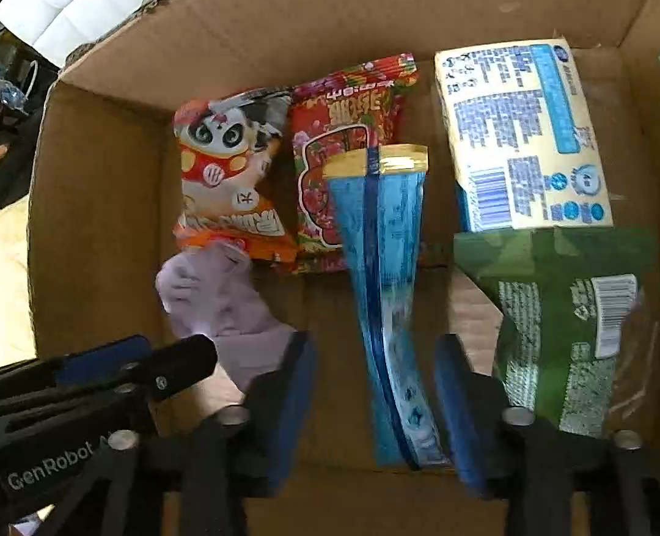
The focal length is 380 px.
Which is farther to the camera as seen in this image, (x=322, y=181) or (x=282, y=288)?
(x=282, y=288)

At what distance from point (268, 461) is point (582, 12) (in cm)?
19.7

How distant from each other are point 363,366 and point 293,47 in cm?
15.6

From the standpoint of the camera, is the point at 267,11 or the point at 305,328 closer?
the point at 267,11

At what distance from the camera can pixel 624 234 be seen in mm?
100

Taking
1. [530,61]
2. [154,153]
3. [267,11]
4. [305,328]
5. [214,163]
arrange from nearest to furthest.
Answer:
[530,61]
[267,11]
[214,163]
[305,328]
[154,153]

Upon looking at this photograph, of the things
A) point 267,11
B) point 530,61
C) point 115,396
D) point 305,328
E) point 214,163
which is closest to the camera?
point 115,396

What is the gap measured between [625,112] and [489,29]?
79 millimetres

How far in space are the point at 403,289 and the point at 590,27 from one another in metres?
0.15

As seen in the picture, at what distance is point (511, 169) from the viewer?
0.379 ft

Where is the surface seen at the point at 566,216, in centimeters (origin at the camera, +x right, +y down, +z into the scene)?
(7.9, -1.7, 10.9)

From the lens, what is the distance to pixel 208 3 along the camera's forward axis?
121 mm

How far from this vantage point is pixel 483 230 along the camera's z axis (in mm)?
122

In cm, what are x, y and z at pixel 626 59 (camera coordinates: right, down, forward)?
(14.4, -10.2, 12.2)

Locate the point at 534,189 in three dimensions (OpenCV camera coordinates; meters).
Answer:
(0.069, -0.026, 0.113)

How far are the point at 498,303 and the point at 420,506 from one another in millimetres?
104

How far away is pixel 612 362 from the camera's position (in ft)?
0.31

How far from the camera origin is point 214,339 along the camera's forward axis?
0.16 meters

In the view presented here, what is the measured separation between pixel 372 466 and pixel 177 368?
0.11 metres

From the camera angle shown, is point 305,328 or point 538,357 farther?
point 305,328

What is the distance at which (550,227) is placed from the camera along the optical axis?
0.11 meters

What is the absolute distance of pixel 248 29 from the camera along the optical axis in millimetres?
141

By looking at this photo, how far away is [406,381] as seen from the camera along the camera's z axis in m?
0.14
